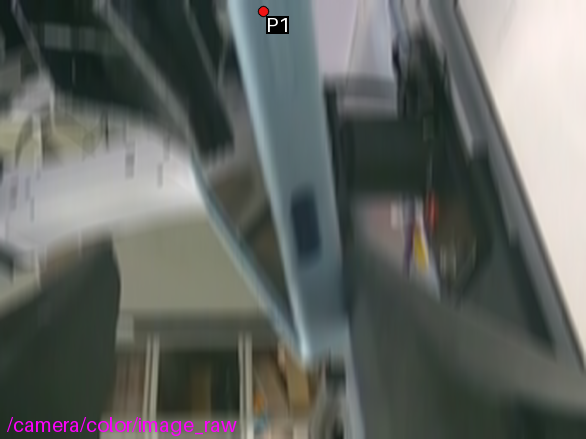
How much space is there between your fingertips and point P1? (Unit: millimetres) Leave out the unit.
70
